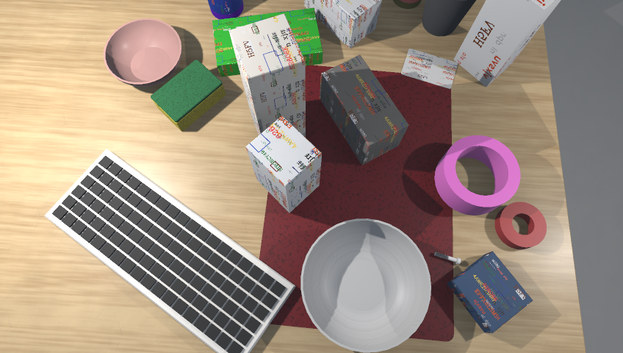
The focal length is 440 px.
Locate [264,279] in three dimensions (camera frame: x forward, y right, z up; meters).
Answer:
(0.606, -0.066, -0.143)

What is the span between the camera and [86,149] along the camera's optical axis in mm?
685

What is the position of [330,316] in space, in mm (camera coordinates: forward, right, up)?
(592, 26, -189)

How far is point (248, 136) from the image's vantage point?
69.5 centimetres

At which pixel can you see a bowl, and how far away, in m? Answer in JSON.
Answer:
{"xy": [142, 52], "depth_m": 0.738}

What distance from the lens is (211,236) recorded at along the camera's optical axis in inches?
24.60

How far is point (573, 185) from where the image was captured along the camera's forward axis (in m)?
1.49

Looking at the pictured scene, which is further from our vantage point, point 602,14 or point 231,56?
point 602,14

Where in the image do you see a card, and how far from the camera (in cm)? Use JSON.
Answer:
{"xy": [429, 68], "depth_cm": 73.7}

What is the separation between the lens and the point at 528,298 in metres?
0.59

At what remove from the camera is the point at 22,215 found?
0.65m

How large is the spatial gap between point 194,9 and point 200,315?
0.52 metres

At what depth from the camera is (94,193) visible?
64.4 cm

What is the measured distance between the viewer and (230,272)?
611mm

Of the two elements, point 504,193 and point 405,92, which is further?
point 405,92

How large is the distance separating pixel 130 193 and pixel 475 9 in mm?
659

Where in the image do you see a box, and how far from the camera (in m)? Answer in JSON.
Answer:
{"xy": [489, 293], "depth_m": 0.590}

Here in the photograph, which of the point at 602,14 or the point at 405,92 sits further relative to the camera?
the point at 602,14

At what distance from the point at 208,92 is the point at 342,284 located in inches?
13.88

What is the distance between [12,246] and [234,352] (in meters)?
0.36
